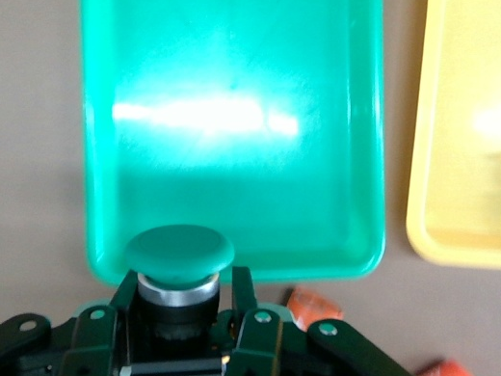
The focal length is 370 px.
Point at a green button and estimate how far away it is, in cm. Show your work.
Pixel: (177, 255)
Edge pixels: (129, 265), (232, 244)
Size in the image = sqrt((232 - 129)^2 + (265 - 244)^2) = 105 px
Actual size ≈ 3.8 cm
Distance = focal length * actual size / size in the image = 370 * 3.8 / 105 = 13.4 cm
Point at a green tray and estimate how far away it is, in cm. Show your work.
Pixel: (232, 32)
Edge pixels: (83, 101), (381, 98)
Size in the image = sqrt((381 - 83)^2 + (101 - 98)^2) = 298 px
Actual size ≈ 25.0 cm
Distance = focal length * actual size / size in the image = 370 * 25.0 / 298 = 31.0 cm
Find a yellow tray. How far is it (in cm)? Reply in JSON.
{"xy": [468, 146], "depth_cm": 34.2}
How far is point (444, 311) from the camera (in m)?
0.35
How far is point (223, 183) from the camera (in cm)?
33.5
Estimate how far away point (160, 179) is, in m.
0.33
